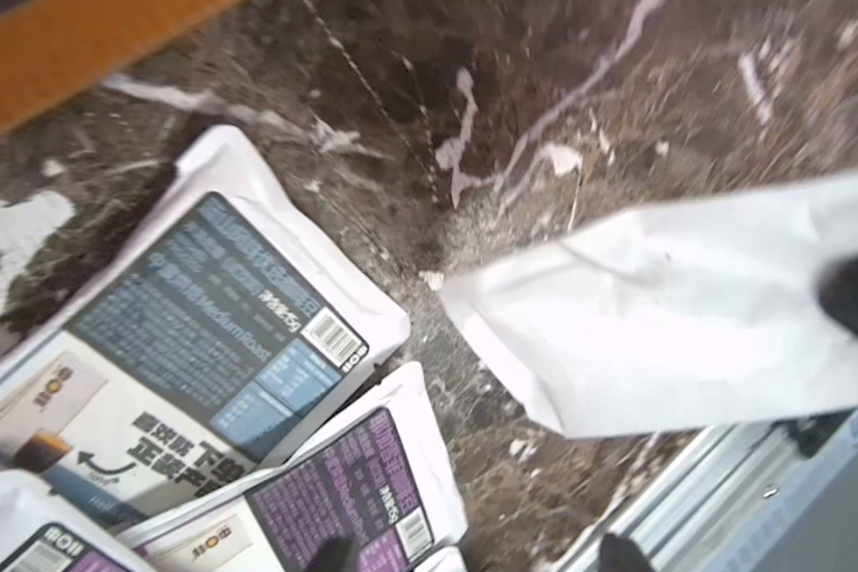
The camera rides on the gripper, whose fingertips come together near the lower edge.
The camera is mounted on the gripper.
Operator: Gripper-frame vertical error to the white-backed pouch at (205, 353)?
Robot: 1.0 inches down
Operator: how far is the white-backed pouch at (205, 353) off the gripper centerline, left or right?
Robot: 3.4 inches left
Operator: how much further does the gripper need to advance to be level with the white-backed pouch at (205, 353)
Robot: 3.4 inches
